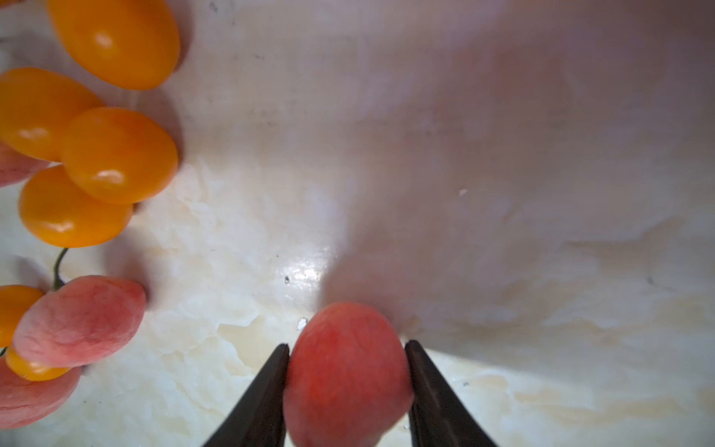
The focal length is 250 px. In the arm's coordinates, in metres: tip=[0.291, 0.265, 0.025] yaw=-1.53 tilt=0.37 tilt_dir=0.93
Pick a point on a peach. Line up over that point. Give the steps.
Peach: at (349, 386)
Spot straight below the gripper: (345, 355)
Error right in the image ≈ 0.006 m
Error up in the image ≈ 0.010 m, after correcting for the viewing angle (in raw pixels, the point is below the landing spot)
Image right, in the arm's axes = (cos(yaw), sin(yaw)) = (cos(-1.53), sin(-1.53)) = (0.041, -0.999)
Image up, in the arm's axes = (-sin(yaw), cos(yaw)) = (0.999, 0.041)
Move = error right × image right + error up × image up = 0.006 × (0.041, -0.999) + 0.010 × (0.999, 0.041) = (0.010, -0.006) m
Goal = tip + move = (0.291, 0.265) + (0.010, -0.006) = (0.301, 0.259) m
Length of the move = √(0.010² + (-0.006)²) = 0.012 m
Lined up to begin with (within 0.02 m)? 0.012 < 0.02, so yes
